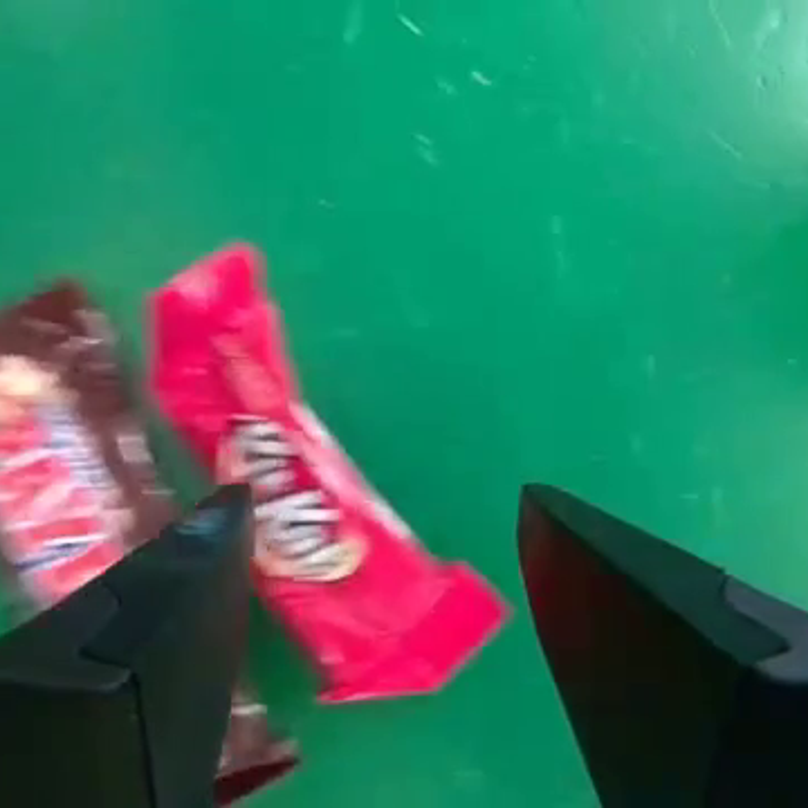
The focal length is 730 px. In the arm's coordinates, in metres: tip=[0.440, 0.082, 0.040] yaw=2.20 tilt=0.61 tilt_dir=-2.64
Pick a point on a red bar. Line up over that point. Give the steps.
Red bar: pixel (306, 506)
Going straight down, the gripper lands at: (383, 535)
Offset right in the picture ≈ -0.014 m
Offset up in the picture ≈ 0.005 m
Picture right, in the arm's axes = (cos(yaw), sin(yaw)) = (cos(2.20), sin(2.20)) = (-0.589, 0.808)
Picture up, in the arm's axes = (-sin(yaw), cos(yaw)) = (-0.808, -0.589)
Move = offset right × picture right + offset up × picture up = -0.014 × (-0.589, 0.808) + 0.005 × (-0.808, -0.589) = (0.004, -0.014) m
Goal = tip + move = (0.440, 0.082) + (0.004, -0.014) = (0.444, 0.068) m
Distance to move = √(0.004² + (-0.014)²) = 0.015 m
Lined up before the move (within 0.02 m)? 0.015 < 0.02, so yes
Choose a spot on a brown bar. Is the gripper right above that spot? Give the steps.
Brown bar: pixel (48, 494)
Going straight down, the gripper lands at: (383, 535)
Offset right in the picture ≈ -0.057 m
Offset up in the picture ≈ 0.006 m
Picture right, in the arm's axes = (cos(yaw), sin(yaw)) = (cos(2.20), sin(2.20)) = (-0.589, 0.808)
Picture up, in the arm's axes = (-sin(yaw), cos(yaw)) = (-0.808, -0.589)
Move = offset right × picture right + offset up × picture up = -0.057 × (-0.589, 0.808) + 0.006 × (-0.808, -0.589) = (0.029, -0.050) m
Goal = tip + move = (0.440, 0.082) + (0.029, -0.050) = (0.469, 0.032) m
Distance to move = √(0.029² + (-0.050)²) = 0.058 m
Lined up (within 0.02 m)? 0.058 ≥ 0.02, so no
